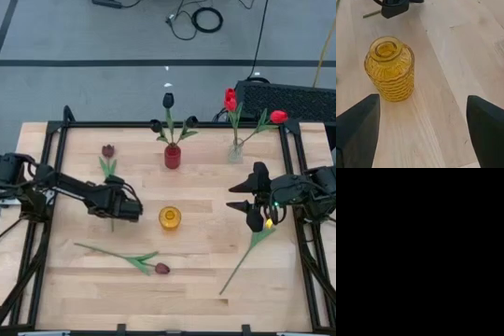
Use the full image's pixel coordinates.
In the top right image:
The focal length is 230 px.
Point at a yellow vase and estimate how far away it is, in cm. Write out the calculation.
Location: (389, 68)
Endpoints: (364, 69), (413, 69)
Span in the image = 413 − 364 = 49 px
Real span ≈ 6.8 cm
Distance = focal length × real span / span in the image = 230 × 6.8 / 49 = 31.9 cm
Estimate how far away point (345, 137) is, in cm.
6.4
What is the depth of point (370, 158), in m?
0.087
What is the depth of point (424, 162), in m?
0.311
